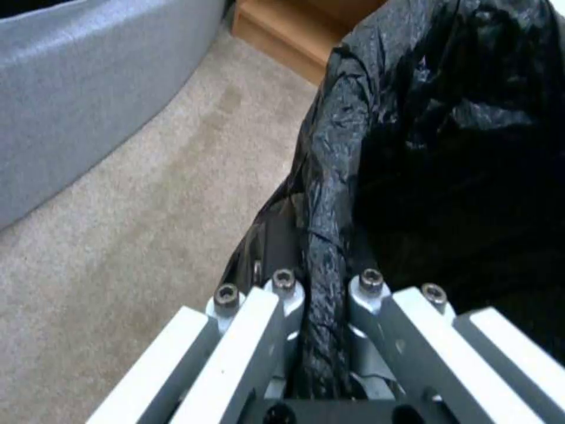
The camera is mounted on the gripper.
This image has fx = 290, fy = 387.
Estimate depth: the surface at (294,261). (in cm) 10.4 centimeters from the camera.
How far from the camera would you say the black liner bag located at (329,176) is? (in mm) 112 millimeters or so.
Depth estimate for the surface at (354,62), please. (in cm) About 13.7 centimeters from the camera.
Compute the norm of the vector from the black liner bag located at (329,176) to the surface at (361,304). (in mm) About 38 millimeters, straight-line.
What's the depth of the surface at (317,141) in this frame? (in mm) Approximately 120 millimeters.
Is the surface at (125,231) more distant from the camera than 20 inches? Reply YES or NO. NO
